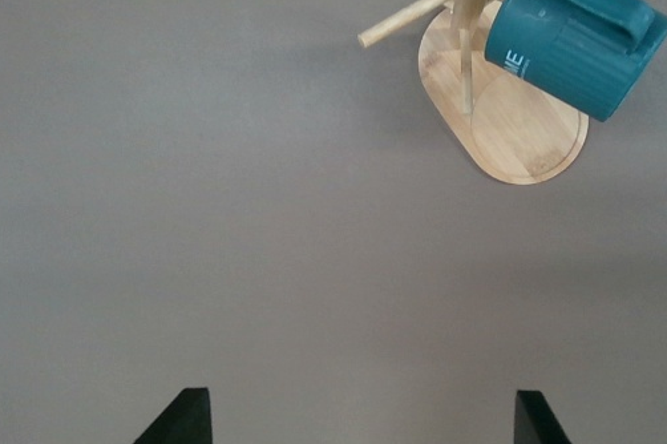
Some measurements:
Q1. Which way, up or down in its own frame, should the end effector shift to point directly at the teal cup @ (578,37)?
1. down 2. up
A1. 2

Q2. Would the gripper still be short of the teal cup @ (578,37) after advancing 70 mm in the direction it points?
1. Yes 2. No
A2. 1

